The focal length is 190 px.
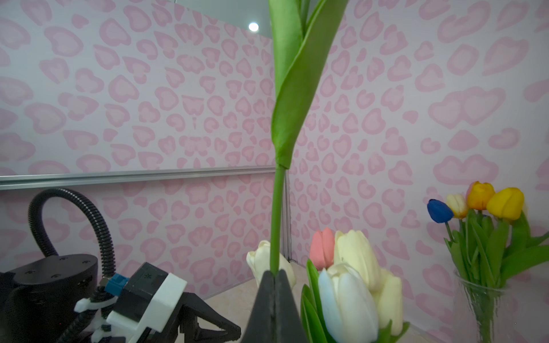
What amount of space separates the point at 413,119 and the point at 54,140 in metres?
0.926

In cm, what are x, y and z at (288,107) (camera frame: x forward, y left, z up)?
(8.7, -0.7, 2.8)

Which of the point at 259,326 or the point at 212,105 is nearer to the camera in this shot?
the point at 259,326

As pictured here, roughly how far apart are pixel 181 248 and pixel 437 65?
881 mm

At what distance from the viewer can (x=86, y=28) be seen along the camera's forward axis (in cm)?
52.9

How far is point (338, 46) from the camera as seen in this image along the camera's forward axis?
667 millimetres

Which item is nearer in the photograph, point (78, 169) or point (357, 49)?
point (78, 169)

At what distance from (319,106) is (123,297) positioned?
73.5cm

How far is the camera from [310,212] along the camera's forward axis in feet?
2.606

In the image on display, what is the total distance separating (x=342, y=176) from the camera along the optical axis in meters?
0.665

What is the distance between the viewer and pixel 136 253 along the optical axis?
0.591 m

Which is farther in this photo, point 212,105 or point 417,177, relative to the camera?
point 212,105

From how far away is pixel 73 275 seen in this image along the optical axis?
7.06 inches

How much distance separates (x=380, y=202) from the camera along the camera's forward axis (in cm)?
56.6

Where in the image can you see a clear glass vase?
(481, 306)

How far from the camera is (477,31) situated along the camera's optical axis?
1.314 feet

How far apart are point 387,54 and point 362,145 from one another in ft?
0.802

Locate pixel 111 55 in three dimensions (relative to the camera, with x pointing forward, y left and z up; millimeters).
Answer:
(558, 471, 321)
